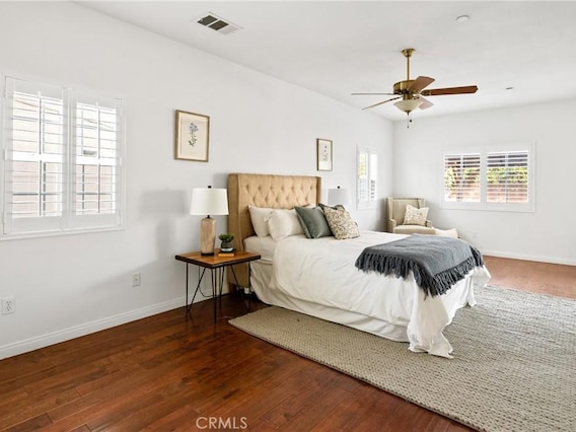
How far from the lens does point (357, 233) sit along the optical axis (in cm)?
409

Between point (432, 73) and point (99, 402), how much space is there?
15.3ft

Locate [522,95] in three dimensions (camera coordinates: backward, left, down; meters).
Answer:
(-5.57, -3.61, -1.85)

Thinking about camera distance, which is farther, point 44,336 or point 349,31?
point 349,31

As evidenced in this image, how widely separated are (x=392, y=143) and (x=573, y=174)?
3.14 metres

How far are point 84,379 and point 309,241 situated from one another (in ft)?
7.32

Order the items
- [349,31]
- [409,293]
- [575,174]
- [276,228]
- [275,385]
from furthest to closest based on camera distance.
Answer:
[575,174]
[276,228]
[349,31]
[409,293]
[275,385]

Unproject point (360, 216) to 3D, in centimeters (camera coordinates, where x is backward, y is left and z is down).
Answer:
(-667, -133, 1)

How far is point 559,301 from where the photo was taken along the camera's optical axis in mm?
3948

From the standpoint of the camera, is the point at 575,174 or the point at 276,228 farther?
the point at 575,174

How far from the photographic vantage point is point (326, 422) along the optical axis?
1.92 metres

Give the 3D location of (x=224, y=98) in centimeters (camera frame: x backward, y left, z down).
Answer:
(-409, 72, -132)

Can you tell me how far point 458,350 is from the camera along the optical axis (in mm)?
2758

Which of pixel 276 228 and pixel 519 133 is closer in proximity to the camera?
pixel 276 228

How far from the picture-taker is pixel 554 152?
5957 mm

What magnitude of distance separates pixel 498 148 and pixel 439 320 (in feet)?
16.4

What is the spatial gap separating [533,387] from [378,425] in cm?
110

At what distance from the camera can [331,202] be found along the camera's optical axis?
5.23 m

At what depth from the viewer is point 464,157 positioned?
22.5ft

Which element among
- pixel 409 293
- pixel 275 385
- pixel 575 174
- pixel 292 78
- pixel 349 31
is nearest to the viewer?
pixel 275 385

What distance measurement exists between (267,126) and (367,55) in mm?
1465

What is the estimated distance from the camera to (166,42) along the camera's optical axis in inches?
139

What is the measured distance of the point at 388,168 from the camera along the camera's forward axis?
7611 mm
